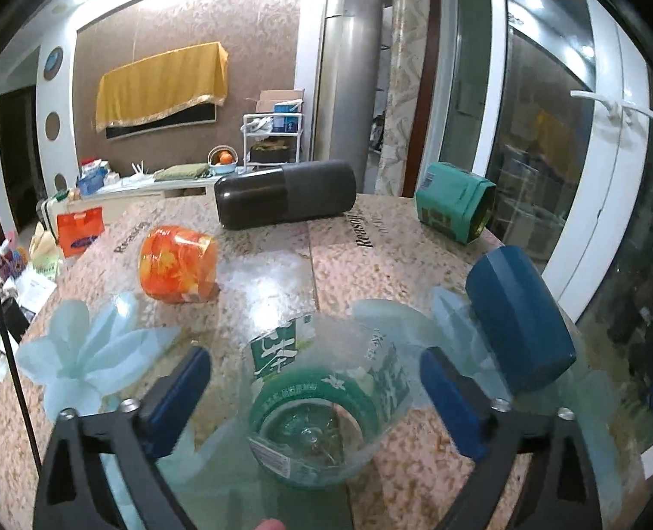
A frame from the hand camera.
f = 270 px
Tell me how far it is between the point at (265, 448) and the point at (231, 489). [cm] Reply in plain English.
That's roughly 6.4 cm.
Which of the point at (210, 79) or the point at (464, 453) is the shorter distance from the camera? Reply in plain English.
Pretty sure it's the point at (464, 453).
Camera distance of the point at (391, 148) (cm)? Reply in plain English.
The camera is 131.2 cm from the point at (391, 148).
Estimate the real-world distance between the point at (284, 418) and the point at (343, 111). [cm] Reply in plain English.
150.7 cm or so.
How far away does the point at (231, 489) sit from the point where this was shot (cm)? Reply in plain English.
9.6 cm, roughly.
The point at (391, 148) from the point at (464, 453), distance (cm)? Reply in plain English.
The distance is about 146.8 cm.
Which one's further back, the point at (265, 448) or the point at (284, 418)? Reply in plain English.
The farther one is the point at (284, 418).
